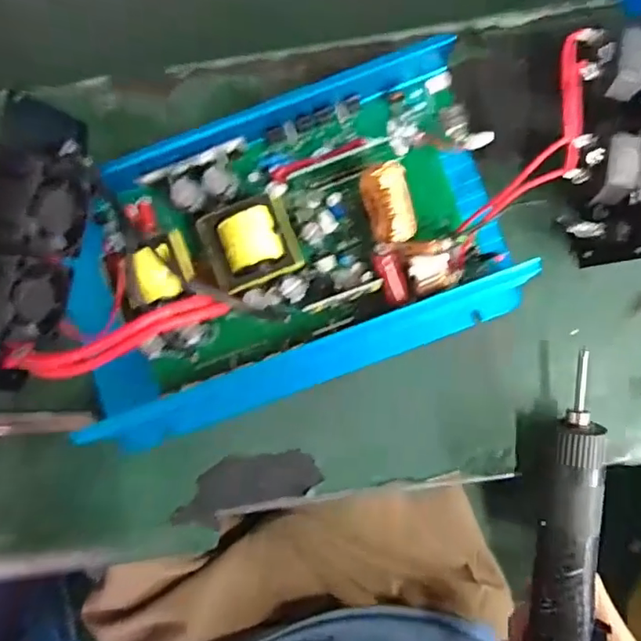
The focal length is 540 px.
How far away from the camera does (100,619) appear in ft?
1.461

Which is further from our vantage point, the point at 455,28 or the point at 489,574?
the point at 489,574

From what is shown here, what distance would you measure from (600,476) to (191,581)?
0.316 m

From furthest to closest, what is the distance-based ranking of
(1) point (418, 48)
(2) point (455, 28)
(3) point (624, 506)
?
1. (3) point (624, 506)
2. (2) point (455, 28)
3. (1) point (418, 48)

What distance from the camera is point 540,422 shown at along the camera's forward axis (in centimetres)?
32.9

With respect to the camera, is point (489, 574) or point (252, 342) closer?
point (252, 342)

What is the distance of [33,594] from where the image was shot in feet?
2.786

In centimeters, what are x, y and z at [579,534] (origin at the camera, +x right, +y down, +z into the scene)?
(15.0, 12.4, 30.4)

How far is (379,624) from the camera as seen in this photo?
0.412m

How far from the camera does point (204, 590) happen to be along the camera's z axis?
16.94 inches

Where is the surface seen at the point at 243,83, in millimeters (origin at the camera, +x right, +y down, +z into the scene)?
(-48, -153, 357)

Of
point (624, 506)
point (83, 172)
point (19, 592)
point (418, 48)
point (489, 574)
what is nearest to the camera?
point (83, 172)

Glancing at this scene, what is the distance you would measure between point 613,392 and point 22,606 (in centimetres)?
88.3

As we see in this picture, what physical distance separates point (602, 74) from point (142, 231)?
268mm

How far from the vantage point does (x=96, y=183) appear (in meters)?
0.284

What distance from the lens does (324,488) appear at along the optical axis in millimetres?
339

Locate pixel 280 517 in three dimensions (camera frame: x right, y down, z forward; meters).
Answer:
(-0.032, 0.162, 0.448)

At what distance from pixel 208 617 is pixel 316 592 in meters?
0.085

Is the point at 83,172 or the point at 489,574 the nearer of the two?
the point at 83,172

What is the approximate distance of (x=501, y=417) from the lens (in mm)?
332

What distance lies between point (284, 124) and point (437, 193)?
9.7cm

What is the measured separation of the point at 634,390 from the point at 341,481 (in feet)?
0.632

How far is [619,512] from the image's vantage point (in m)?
1.016
